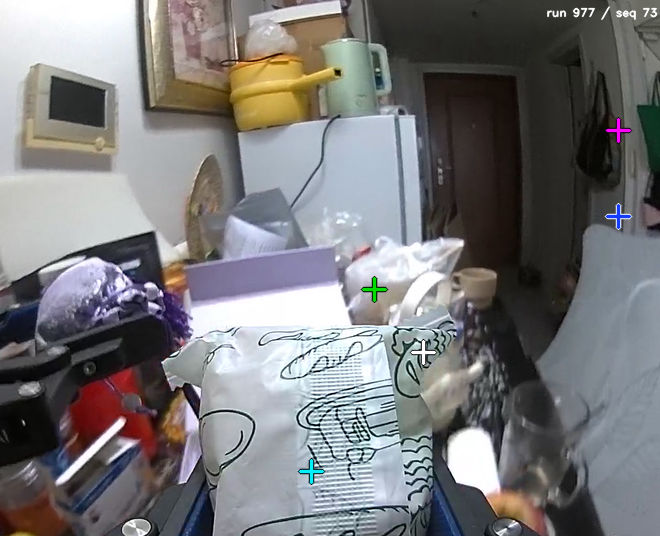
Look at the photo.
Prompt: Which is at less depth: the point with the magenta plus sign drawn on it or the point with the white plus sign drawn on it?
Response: The point with the white plus sign drawn on it.

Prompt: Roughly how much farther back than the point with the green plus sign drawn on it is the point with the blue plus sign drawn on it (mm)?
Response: 1133 millimeters.

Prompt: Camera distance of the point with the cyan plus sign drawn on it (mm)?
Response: 71 millimeters.

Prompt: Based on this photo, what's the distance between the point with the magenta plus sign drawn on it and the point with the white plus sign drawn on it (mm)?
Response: 2224 millimeters.

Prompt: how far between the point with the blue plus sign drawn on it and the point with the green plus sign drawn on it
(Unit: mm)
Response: 1855 millimeters.

